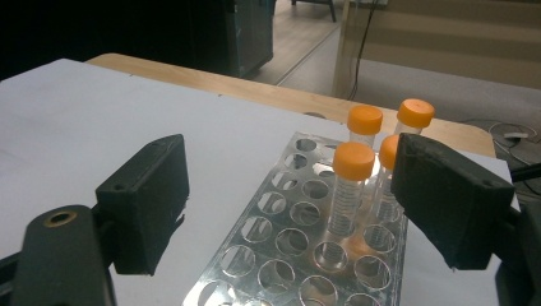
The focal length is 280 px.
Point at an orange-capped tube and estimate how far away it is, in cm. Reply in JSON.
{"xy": [365, 115], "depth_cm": 17.0}
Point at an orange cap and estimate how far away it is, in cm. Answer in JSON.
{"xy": [354, 153], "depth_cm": 14.3}
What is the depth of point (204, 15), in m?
1.426
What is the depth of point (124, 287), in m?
0.219
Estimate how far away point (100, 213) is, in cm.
6.8
